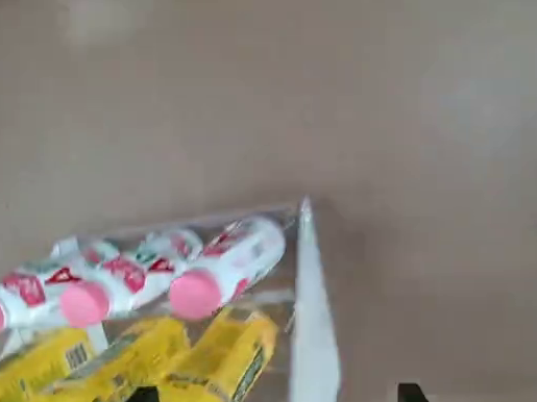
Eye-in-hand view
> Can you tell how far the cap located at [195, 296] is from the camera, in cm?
32.5
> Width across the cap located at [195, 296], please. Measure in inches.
1.6
